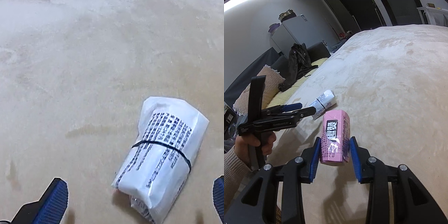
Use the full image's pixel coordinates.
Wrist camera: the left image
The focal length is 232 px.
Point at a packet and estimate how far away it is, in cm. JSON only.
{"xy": [161, 164], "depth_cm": 12.5}
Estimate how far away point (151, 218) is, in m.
0.132
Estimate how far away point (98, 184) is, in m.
0.152
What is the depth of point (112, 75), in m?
0.217
